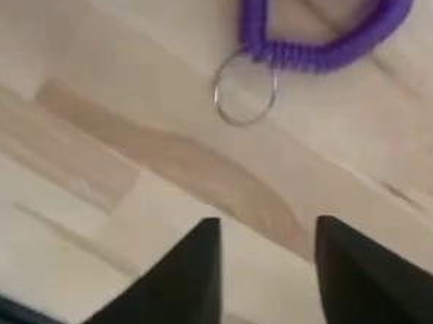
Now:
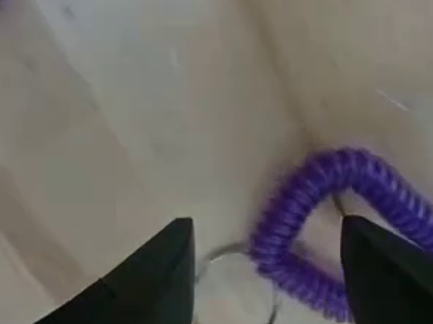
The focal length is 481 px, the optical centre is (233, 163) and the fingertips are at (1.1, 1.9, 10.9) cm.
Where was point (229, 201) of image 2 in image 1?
[207, 17]
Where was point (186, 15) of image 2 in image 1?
out of view
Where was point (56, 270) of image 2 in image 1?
[119, 132]
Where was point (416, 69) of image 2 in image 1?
out of view
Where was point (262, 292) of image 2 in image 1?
[260, 76]
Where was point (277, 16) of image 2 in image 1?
out of view
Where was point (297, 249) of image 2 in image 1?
[274, 35]
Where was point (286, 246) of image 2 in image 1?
[264, 34]
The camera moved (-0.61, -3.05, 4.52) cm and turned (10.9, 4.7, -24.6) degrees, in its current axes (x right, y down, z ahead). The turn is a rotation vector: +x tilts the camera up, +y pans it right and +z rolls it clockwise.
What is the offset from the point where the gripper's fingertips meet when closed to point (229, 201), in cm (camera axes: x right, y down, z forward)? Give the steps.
Match in image 1: (207, 17)
Lens distortion: small
Without the rotation = (207, 17) rotated by (-10.9, -4.7, 24.6) degrees = (212, 104)
Shift in y = 104 - 201 = -97 px
Pixels from centre = 104 - 163 = -59 px
Depth = (focal length * move down - pixels from centre * move ahead) / shift = (481 * (-3.05) - (-59) * 4.52) / (-97) = (-1467.05 - (-266.68)) / (-97) = -1200.37 / (-97) = 12.4 cm
Right of the camera = (x - centre x) * depth / focal length = (229 - 233) * 12.4 / 481 = -0.1 cm
Down from the camera = (y - centre y) * depth / focal length = (201 - 163) * 12.4 / 481 = 1.0 cm
From the fingertips = (right, down, depth) - fingertips = (-0.1, 1.0, 12.4) - (1.1, 1.9, 10.9) = (-1.2, -0.9, 1.5) cm
Is that point where the fingertips would close? no
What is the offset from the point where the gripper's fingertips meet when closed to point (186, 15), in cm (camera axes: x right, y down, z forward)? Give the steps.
Match in image 1: out of view, so can't triangulate
Depth ~ 11.5 cm
Right of the camera = (x - centre x) * depth / focal length = (186 - 233) * 11.5 / 481 = -1.1 cm
Down from the camera = (y - centre y) * depth / focal length = (15 - 163) * 11.5 / 481 = -3.5 cm
From the fingertips = (right, down, depth) - fingertips = (-1.1, -3.5, 11.5) - (1.1, 1.9, 10.9) = (-2.2, -5.4, 0.6) cm
Is that point where the fingertips would close? no
